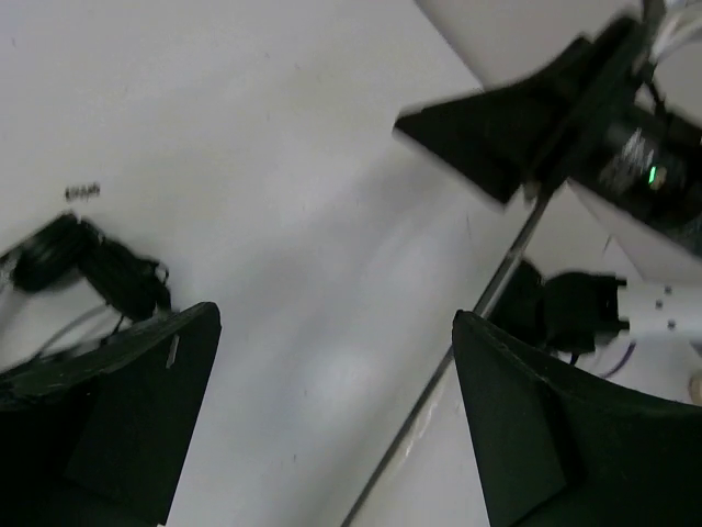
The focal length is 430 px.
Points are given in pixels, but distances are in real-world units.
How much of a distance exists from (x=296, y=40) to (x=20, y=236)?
0.373 meters

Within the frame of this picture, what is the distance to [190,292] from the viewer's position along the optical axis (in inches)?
15.64

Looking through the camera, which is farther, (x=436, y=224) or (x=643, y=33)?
(x=436, y=224)

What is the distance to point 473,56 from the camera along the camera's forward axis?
2.203 ft

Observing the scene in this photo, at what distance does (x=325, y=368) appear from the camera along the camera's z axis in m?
0.440

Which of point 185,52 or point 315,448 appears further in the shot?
point 185,52

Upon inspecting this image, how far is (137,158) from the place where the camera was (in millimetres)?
405

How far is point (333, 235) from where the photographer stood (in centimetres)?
48.5

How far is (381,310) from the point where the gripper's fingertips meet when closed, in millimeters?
343

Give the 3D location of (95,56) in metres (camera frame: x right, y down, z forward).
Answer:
(-0.245, -0.203, 0.410)

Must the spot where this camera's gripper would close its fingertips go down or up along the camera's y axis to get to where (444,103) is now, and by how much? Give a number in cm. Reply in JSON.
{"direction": "up", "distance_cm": 10.8}

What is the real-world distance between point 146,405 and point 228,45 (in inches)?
19.08

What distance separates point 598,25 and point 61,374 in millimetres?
685

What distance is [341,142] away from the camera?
0.522 m

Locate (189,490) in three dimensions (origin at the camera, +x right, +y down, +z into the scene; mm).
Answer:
(-135, 186, 357)

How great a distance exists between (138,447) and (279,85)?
479 mm

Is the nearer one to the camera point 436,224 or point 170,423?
point 170,423

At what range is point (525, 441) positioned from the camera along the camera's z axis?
0.089 metres

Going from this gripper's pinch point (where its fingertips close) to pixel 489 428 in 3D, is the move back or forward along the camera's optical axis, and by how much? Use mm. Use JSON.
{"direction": "back", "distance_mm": 39}

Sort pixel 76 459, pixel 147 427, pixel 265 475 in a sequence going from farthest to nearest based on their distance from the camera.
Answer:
1. pixel 265 475
2. pixel 147 427
3. pixel 76 459

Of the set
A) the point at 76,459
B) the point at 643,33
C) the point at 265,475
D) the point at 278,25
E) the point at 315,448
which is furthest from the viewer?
the point at 278,25

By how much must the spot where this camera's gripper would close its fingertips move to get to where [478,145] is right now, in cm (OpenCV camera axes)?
(7.7, -8.4, 8.9)

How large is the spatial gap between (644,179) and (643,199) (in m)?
0.013

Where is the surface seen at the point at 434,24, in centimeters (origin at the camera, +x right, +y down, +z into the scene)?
(13.2, -38.2, 67.3)

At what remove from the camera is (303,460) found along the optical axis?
0.407 m

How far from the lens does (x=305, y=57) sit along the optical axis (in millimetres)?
528

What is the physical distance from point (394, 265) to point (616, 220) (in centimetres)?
43.8
